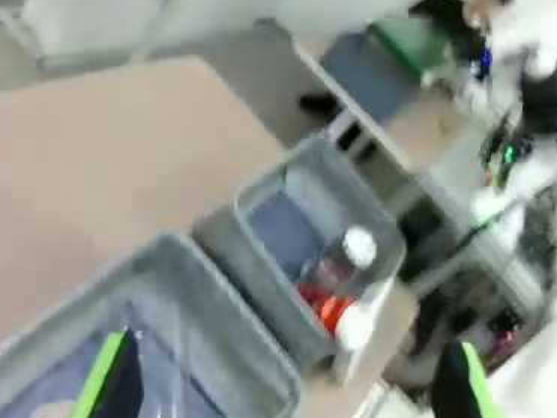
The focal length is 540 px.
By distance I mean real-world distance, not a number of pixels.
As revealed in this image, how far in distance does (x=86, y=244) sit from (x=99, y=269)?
0.110 feet

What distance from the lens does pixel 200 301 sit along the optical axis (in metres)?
0.546

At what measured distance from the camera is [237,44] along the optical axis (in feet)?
10.444

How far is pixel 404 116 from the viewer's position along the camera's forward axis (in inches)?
76.06

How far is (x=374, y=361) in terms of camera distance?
0.755 meters

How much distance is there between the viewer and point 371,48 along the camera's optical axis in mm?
1682

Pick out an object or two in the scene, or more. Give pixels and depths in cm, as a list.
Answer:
- CAN basket (343, 172): 81.7 cm
- red can (331, 313): 62.9 cm

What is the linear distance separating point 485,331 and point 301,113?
1.737 meters

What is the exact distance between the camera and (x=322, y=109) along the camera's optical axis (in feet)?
10.201

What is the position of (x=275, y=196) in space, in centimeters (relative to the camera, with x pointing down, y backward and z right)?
(-1.9, -82.9, -0.4)

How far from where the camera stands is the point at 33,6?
1.976 m

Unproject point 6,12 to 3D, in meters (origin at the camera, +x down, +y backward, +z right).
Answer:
(-0.833, -1.993, -1.133)

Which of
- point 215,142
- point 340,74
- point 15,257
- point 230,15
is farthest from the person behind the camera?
point 230,15

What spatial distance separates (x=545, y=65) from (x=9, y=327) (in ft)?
2.090

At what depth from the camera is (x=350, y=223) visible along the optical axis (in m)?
0.842

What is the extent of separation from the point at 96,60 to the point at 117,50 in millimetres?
107

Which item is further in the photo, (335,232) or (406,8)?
(406,8)

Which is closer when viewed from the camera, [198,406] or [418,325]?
[198,406]
